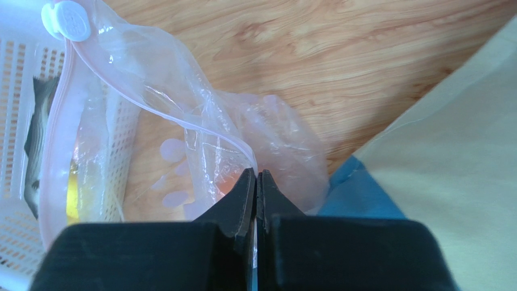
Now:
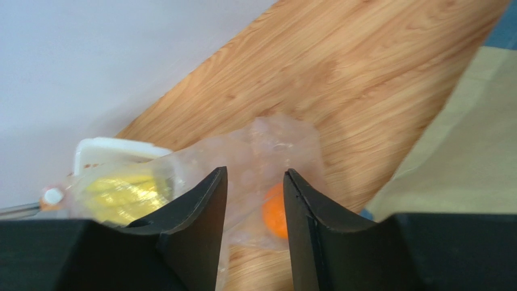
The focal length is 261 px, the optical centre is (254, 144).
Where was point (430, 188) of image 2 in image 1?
[448, 139]
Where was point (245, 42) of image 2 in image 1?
out of view
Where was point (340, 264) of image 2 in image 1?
on the gripper
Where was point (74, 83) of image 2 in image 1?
out of view
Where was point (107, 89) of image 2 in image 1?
out of view
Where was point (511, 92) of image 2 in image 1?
out of view
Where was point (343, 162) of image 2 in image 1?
[329, 104]
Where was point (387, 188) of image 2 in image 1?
[385, 136]
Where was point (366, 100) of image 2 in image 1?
[372, 43]
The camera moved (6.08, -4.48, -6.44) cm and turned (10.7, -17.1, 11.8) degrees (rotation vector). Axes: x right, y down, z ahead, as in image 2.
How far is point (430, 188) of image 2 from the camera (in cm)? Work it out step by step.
Same point in image 1: (448, 139)
Lens distortion: small
Without the rotation = (448, 139) rotated by (-10.7, 17.1, -11.8) degrees = (606, 131)
Parallax in x = 606 - 430 = 176 px
Pixels from centre = 606 - 254 = 352 px
Depth = (focal length * move right - pixels from centre * move ahead) / parallax = (261 * 6.08 - 352 * (-6.44)) / 176 = (1586.88 - (-2266.88)) / 176 = 3853.76 / 176 = 21.9 cm
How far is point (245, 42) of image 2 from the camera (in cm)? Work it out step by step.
Same point in image 1: out of view, so can't triangulate
Depth by eye ~ 43.3 cm
